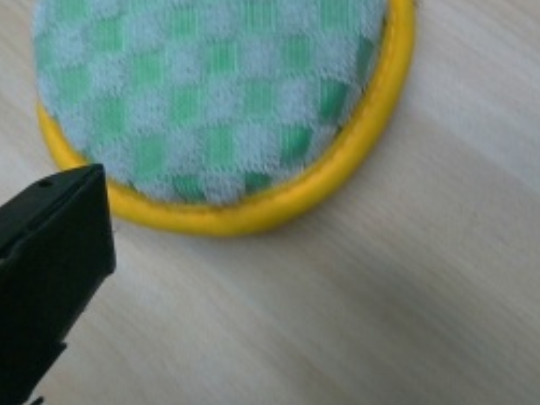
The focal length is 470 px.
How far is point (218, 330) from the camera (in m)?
0.142
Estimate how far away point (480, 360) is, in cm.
13.3
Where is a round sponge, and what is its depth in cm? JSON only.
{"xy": [211, 54], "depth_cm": 12.7}
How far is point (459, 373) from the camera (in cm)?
13.3
